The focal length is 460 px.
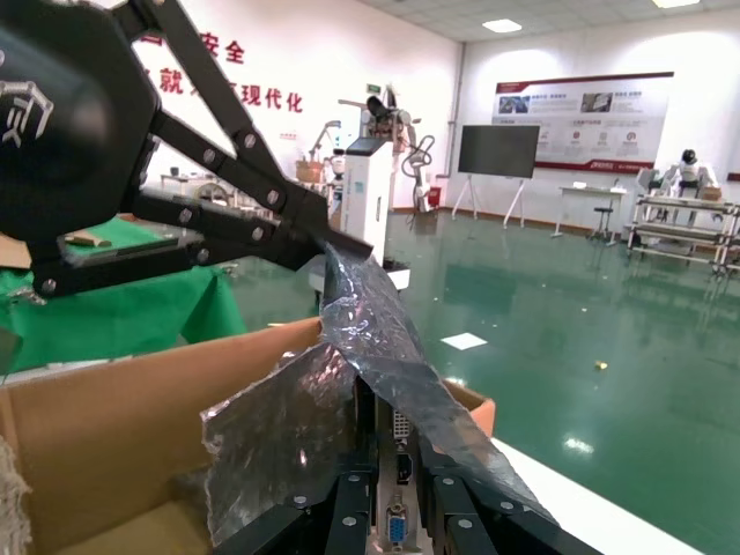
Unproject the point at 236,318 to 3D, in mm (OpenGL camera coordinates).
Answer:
(-412, -116, -1372)

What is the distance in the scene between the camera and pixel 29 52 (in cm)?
13.2

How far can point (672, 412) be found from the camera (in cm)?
215.3

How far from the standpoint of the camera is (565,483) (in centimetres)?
52.5

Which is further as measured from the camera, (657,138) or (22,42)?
(657,138)

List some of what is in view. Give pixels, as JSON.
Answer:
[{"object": "graphics card", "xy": [396, 509]}]

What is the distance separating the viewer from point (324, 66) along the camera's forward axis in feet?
22.491

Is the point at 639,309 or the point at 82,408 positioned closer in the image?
the point at 82,408

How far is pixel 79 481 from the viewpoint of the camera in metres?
0.385

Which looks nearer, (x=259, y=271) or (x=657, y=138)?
(x=259, y=271)

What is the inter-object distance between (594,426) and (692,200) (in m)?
4.800

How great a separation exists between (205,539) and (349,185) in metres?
2.965

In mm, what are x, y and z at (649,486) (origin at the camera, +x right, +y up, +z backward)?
(1013, -754, -1640)

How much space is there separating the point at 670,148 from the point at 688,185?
2.454 feet

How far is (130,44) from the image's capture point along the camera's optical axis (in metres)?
0.147

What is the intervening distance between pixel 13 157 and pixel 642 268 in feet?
19.351

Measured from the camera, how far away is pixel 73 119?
14.0 cm

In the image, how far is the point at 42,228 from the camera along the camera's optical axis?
0.495 ft
